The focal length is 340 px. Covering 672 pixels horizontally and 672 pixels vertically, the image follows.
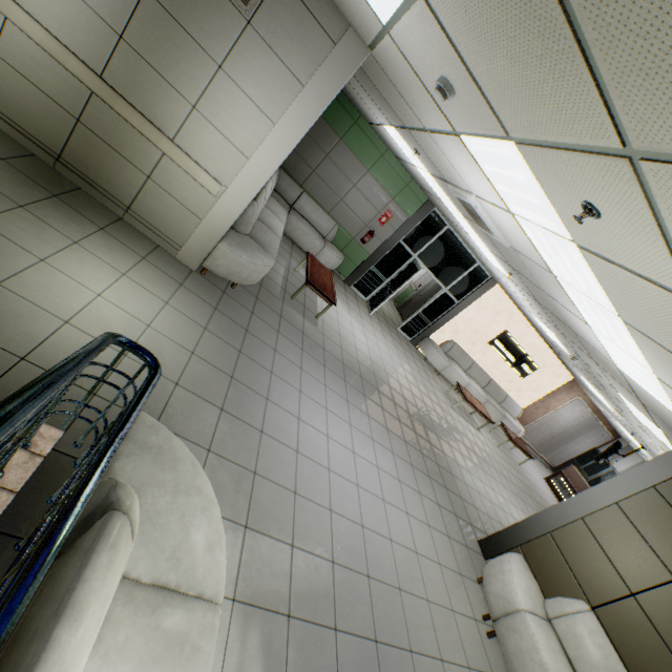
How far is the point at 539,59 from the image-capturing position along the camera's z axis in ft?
4.67

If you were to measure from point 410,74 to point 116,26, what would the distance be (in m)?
2.91

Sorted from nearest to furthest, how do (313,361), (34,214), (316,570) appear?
(316,570), (34,214), (313,361)

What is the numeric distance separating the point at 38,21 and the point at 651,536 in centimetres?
883

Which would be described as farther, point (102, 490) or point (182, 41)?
point (182, 41)

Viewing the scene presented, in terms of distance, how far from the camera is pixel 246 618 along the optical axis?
2.32 m

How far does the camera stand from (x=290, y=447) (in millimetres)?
3762

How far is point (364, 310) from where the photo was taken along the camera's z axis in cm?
996

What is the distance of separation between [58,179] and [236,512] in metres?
4.13

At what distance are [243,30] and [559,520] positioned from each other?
7.35m

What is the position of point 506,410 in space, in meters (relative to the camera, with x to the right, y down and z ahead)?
(6.77, 2.94, 13.33)

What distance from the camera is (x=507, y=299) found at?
1095 centimetres

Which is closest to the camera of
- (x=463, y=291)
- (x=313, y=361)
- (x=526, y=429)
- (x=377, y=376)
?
(x=313, y=361)

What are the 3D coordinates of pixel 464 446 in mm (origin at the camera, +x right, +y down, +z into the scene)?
(3254, 2802, 8500)

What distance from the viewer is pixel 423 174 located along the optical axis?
6.64 metres

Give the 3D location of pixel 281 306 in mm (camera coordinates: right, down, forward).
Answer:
(-961, -532, 5969)

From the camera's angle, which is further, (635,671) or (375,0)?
(635,671)

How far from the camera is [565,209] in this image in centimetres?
231

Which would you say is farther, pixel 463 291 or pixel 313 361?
pixel 463 291

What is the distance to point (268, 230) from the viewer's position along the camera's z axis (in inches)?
239

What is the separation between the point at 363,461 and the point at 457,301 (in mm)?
7757

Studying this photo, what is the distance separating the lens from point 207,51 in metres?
3.42

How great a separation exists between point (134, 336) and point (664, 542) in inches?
257
